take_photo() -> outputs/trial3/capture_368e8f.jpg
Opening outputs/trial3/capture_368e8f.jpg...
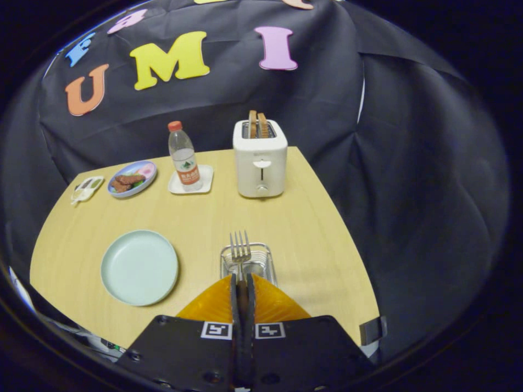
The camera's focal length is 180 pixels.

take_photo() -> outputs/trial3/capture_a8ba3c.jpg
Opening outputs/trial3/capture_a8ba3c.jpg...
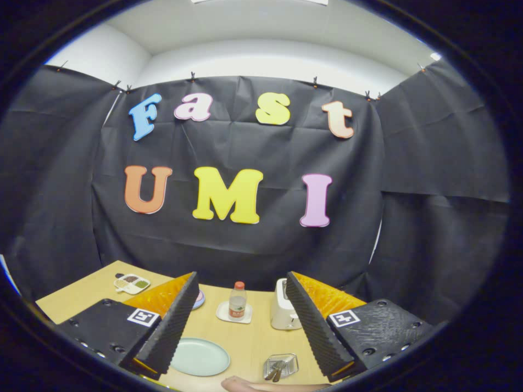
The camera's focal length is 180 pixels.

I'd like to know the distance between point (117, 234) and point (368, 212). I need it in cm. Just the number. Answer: 149.8
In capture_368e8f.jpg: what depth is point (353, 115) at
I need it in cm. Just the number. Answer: 69.4
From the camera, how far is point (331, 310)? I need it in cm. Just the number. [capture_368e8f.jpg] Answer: 22.4
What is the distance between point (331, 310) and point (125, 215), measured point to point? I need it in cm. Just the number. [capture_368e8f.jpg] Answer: 58.1
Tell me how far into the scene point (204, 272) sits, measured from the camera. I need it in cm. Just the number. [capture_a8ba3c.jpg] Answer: 85.4
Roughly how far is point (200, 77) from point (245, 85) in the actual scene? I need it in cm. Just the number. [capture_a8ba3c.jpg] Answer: 33.4
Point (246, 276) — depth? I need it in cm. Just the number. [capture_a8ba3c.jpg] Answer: 85.7
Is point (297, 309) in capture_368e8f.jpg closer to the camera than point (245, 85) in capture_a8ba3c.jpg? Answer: yes
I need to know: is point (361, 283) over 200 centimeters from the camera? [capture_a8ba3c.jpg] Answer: no
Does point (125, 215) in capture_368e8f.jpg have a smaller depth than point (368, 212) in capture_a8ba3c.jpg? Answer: yes
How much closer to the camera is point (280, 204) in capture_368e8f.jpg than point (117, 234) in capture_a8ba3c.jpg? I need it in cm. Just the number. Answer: 35.2
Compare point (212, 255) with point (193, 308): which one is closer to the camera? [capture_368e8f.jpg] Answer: point (193, 308)
